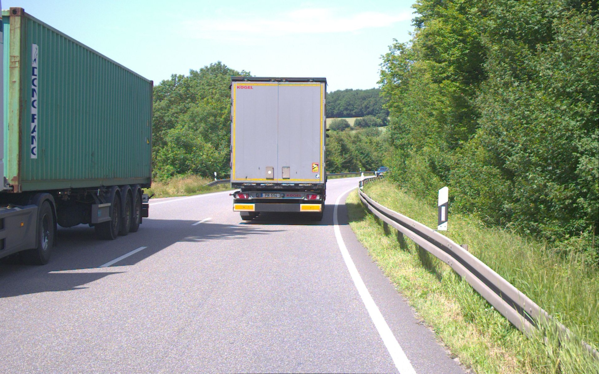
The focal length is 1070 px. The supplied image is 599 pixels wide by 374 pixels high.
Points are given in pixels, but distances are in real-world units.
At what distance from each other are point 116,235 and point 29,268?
7.35 m

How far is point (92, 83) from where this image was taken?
1909cm

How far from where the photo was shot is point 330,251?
2004cm

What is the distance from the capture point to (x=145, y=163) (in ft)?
81.2

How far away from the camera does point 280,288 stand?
13814mm

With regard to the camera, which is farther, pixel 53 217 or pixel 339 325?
pixel 53 217

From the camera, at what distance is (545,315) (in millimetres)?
7540

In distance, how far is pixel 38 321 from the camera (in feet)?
35.0

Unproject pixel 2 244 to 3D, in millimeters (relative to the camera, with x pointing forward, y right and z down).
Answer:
(13778, -3806, 784)

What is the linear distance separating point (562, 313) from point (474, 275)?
11.8ft

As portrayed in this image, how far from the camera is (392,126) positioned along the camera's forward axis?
57.5 m

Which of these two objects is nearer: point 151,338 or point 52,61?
point 151,338

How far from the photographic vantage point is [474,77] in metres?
36.6

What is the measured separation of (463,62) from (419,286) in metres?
19.3

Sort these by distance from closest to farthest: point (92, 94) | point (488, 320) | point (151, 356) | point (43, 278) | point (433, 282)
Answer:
1. point (151, 356)
2. point (488, 320)
3. point (433, 282)
4. point (43, 278)
5. point (92, 94)

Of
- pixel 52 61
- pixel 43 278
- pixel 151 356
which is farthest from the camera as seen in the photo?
pixel 52 61

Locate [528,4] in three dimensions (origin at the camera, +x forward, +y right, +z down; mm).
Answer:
(18455, 3987, -3064)

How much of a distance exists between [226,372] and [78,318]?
10.7 feet

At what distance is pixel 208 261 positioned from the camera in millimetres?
17648

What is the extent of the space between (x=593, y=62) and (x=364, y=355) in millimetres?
7270

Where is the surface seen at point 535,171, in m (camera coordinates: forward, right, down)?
(16.89, 3.76, -0.19)

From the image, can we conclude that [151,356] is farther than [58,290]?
No

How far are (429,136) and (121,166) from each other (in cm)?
3228
